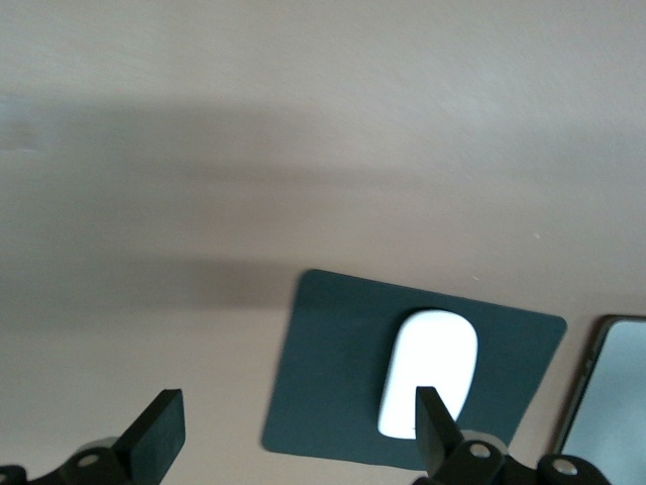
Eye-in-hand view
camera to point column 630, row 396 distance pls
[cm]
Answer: ~31.4 centimetres
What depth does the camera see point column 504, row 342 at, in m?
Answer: ~0.297 metres
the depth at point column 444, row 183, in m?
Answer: ~0.252 metres
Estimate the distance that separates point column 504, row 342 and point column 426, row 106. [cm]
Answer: ~18.5 centimetres
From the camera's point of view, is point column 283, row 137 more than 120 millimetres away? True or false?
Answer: True
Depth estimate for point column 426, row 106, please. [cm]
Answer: ~23.5 centimetres
